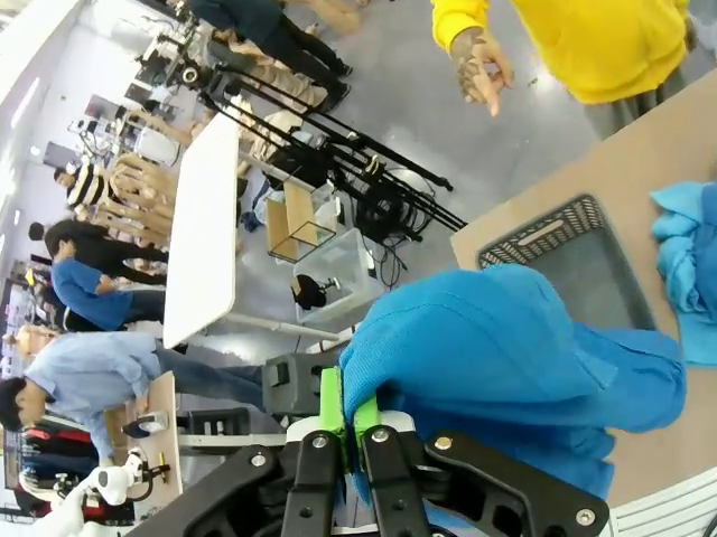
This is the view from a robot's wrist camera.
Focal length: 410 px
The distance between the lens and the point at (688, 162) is 0.51 m.
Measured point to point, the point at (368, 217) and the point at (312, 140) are 0.99 m apart.
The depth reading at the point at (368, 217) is 2.24 m.
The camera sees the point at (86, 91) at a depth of 5.21 m.
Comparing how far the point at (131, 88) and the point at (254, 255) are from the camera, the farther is the point at (131, 88).
